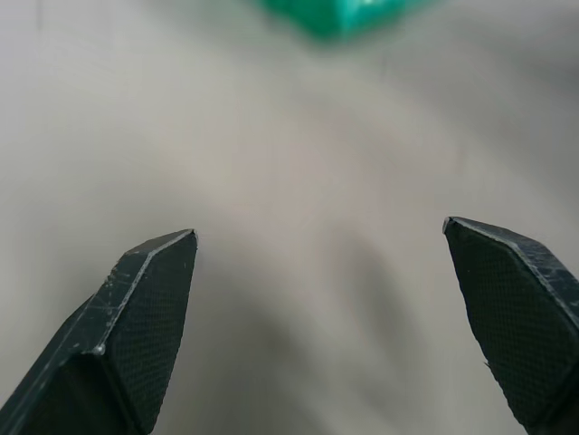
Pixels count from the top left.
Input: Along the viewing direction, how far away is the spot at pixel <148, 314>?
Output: About 0.068 m.
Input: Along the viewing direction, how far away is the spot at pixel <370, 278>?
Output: About 0.123 m.
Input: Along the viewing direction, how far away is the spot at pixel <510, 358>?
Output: About 0.072 m.
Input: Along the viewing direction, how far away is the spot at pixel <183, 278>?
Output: About 0.092 m.
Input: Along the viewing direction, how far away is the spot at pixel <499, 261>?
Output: About 0.075 m.
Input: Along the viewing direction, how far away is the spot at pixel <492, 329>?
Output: About 0.078 m.
